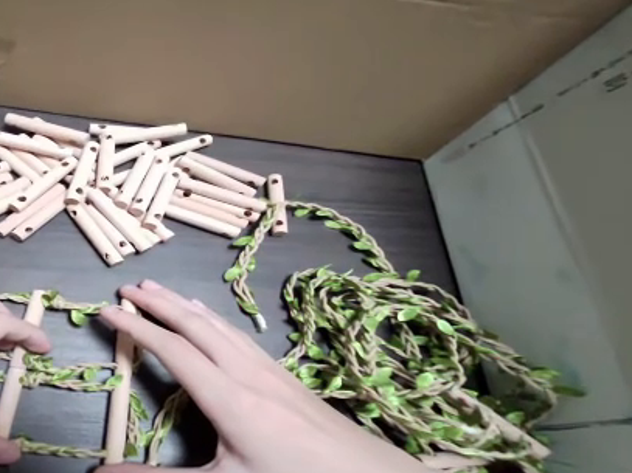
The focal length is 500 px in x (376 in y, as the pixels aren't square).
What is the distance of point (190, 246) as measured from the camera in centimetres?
32.4

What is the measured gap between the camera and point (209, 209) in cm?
34.0

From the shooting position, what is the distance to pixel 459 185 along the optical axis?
43.5 cm

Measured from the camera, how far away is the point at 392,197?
437 millimetres

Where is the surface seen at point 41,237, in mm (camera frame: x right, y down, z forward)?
(-158, -3, 276)

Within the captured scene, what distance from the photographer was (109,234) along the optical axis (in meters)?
0.291

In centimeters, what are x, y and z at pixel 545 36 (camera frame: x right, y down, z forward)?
(11.4, -14.6, 38.6)

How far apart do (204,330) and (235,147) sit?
204 mm

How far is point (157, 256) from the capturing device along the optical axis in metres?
0.309

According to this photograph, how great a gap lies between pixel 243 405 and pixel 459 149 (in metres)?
0.307

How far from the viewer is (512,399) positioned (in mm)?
350

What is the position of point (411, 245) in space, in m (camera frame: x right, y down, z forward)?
(0.060, 0.010, 0.416)

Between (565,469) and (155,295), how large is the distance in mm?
239

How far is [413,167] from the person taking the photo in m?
0.462

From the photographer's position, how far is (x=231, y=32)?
0.320 meters
